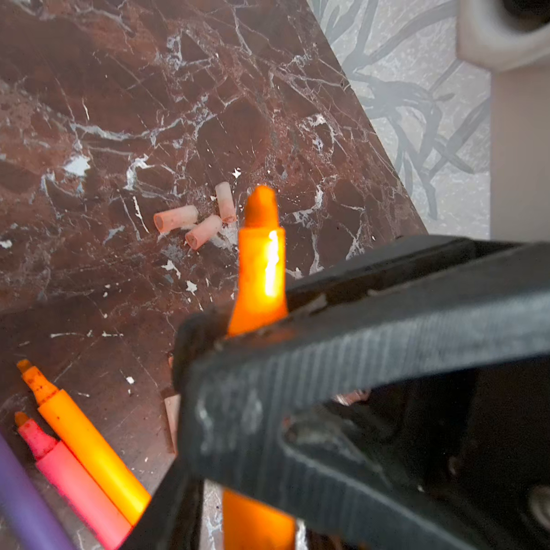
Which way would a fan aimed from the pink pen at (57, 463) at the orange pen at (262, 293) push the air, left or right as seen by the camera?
right

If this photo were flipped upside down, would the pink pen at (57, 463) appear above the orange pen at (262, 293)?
yes

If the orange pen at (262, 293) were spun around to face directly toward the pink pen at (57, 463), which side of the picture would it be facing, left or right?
left

